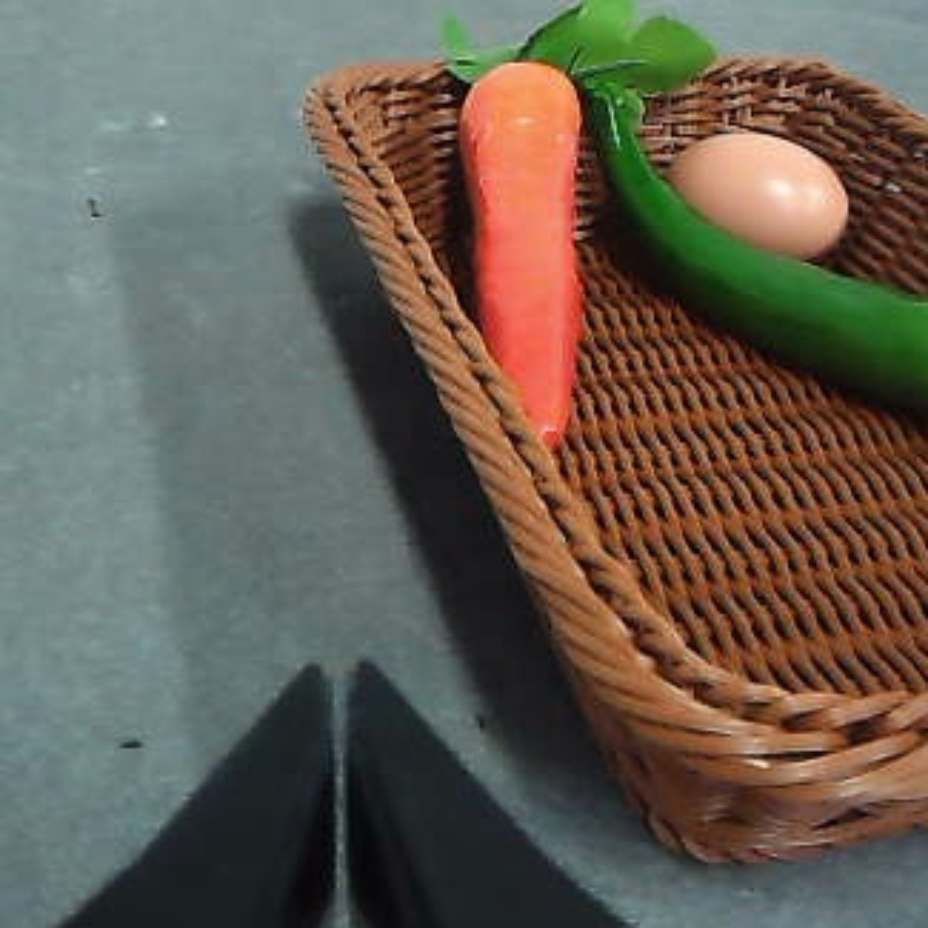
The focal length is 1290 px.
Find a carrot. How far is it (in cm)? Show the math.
Position in the image: (526, 244)
Edges: (475, 256), (578, 256)
Size in the image = 578 - 475 = 103 px
Actual size: about 2.9 cm
Depth = focal length * actual size / size in the image = 1290 * 2.9 / 103 = 36.3 cm
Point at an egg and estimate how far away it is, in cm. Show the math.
Position in the image: (758, 192)
Edges: (689, 146), (840, 232)
Size in the image = sqrt((840 - 689)^2 + (232 - 146)^2) = 174 px
Actual size: about 5.6 cm
Depth = focal length * actual size / size in the image = 1290 * 5.6 / 174 = 41.5 cm
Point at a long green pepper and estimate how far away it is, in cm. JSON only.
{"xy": [806, 306], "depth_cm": 37.0}
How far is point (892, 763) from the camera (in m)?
0.196
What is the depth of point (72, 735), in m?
0.271
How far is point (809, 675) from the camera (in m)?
0.282
